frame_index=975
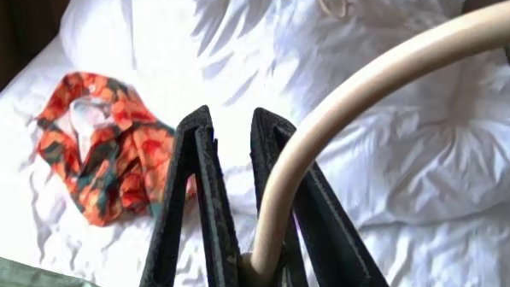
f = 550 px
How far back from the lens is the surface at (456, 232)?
110.3 centimetres
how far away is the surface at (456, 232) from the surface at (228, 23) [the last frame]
59.3 centimetres
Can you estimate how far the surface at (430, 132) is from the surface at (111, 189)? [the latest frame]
60.8 centimetres
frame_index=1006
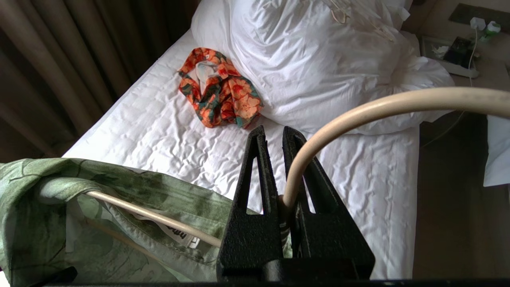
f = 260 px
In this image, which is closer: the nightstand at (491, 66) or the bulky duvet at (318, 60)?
The bulky duvet
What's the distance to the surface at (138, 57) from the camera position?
184.8 centimetres
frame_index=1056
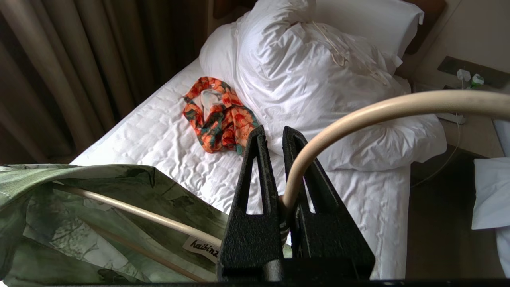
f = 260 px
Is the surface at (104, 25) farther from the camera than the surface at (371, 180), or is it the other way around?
The surface at (104, 25)
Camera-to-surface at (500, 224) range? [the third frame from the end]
113.9 centimetres
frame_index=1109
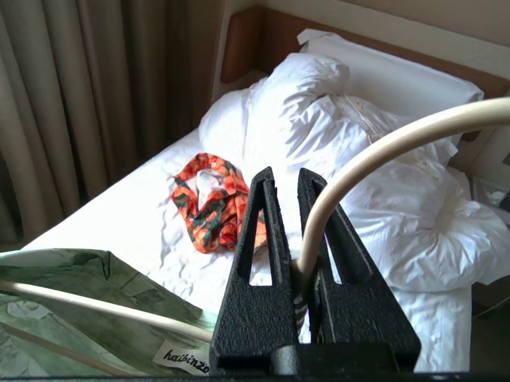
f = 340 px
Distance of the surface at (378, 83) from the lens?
131.6 centimetres
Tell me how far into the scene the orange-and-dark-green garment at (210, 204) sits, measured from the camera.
103.0 centimetres
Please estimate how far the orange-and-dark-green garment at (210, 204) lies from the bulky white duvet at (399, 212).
54.7 centimetres
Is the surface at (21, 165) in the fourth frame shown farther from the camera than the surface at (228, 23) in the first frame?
Yes
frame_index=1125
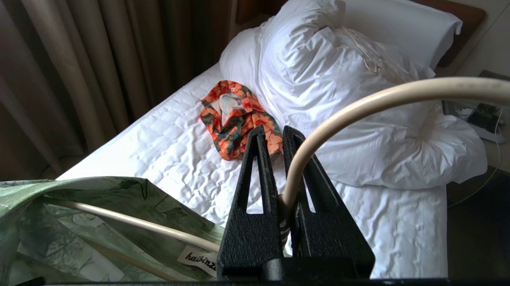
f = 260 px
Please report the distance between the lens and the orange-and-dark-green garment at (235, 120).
93.6 centimetres
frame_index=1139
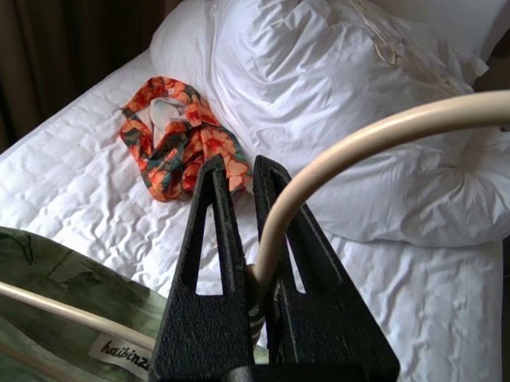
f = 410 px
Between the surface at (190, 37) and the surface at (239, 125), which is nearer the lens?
The surface at (239, 125)
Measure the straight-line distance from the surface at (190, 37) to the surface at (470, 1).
79.2 centimetres
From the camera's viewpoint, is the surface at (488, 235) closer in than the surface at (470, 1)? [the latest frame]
Yes
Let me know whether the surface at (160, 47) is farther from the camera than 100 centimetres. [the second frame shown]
Yes
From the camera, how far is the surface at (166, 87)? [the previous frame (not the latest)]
193.9 centimetres
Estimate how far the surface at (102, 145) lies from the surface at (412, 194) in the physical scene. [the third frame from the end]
154.0 centimetres
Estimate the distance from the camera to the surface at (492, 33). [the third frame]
130.4 centimetres
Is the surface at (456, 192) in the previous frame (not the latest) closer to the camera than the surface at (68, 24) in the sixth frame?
Yes
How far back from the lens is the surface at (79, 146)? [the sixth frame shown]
99.4 centimetres
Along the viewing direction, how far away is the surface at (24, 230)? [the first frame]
100.6 centimetres
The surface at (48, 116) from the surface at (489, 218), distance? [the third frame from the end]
181.6 centimetres
